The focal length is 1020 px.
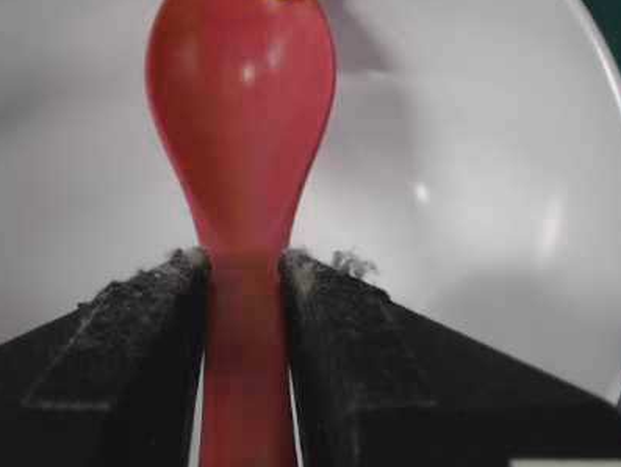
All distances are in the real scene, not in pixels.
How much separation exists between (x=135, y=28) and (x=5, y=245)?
5.6 centimetres

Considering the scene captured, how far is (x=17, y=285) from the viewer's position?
0.228 meters

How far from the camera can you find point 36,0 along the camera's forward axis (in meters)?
0.204

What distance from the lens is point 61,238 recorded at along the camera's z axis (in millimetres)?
233

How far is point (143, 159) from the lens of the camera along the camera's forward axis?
0.235 m

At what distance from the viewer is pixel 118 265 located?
237 millimetres

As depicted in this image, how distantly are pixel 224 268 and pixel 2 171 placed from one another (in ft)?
0.263

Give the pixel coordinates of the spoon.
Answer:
(240, 96)

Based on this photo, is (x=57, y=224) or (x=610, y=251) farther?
(x=57, y=224)

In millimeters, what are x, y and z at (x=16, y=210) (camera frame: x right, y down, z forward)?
(-66, -5, 226)

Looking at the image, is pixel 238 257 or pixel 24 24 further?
pixel 24 24

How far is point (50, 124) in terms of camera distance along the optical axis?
22.5 cm

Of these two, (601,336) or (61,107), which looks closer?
(601,336)

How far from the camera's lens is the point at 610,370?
181mm

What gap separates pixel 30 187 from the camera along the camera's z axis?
0.227 metres

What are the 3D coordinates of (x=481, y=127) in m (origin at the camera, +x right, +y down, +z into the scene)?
(0.035, -0.022, 0.210)

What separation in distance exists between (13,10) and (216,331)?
0.287 ft
